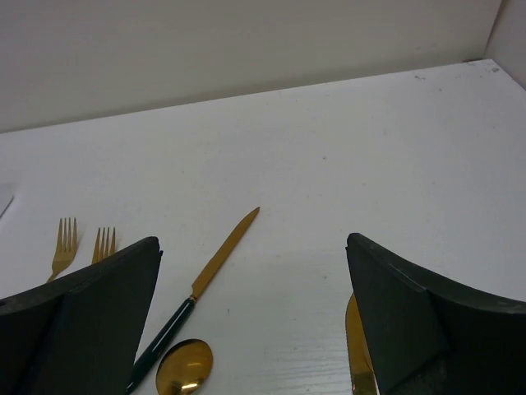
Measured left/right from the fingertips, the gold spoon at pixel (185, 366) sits 0.054 m left.
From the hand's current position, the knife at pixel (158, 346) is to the left.
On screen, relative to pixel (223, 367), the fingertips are higher.
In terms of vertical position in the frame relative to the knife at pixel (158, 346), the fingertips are further up.
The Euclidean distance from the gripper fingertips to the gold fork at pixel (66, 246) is 0.289 m.
